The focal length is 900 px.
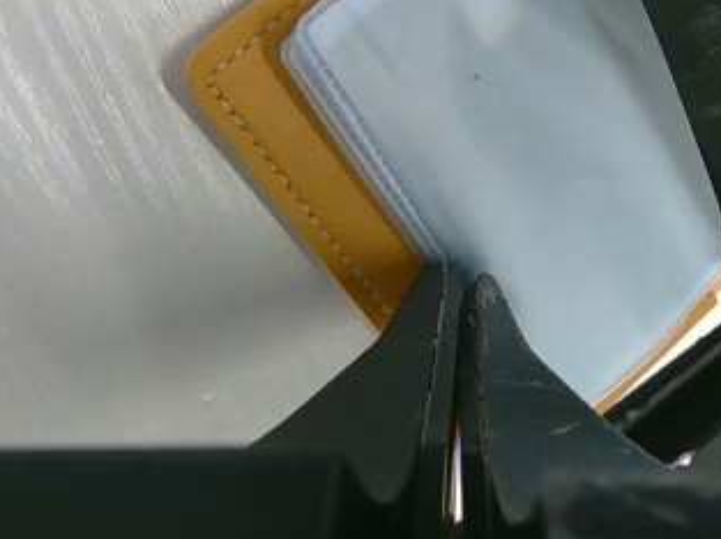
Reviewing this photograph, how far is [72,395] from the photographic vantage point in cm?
13.5

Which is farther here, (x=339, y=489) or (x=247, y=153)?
(x=247, y=153)

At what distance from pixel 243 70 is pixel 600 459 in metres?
0.08

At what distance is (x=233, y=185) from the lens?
13.4cm

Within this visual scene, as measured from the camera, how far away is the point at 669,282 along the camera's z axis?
0.532 feet

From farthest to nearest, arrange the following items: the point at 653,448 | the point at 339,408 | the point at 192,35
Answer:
the point at 653,448 > the point at 192,35 > the point at 339,408

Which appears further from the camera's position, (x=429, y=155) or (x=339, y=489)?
(x=429, y=155)

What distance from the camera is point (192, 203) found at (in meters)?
0.13

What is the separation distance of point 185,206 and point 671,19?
8.2 cm

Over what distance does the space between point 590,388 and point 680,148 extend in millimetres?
46

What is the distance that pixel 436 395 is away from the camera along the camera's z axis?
94mm

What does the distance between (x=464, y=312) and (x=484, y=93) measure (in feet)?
0.12

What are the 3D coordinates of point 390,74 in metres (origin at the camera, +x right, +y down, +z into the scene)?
(0.005, -0.029, 0.132)

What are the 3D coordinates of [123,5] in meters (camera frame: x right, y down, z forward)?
(-0.031, -0.035, 0.120)

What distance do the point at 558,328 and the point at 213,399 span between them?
0.195ft

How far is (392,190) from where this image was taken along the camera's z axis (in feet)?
0.45

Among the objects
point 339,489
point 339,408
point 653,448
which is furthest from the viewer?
point 653,448

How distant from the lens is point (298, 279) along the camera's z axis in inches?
5.65

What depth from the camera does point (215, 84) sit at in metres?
0.13

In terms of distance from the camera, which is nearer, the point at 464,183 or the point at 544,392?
the point at 544,392

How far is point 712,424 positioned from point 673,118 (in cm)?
7.9

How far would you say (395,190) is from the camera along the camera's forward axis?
13.8 cm

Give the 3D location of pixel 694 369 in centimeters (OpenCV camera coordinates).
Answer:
(7.4, 2.2, 19.6)
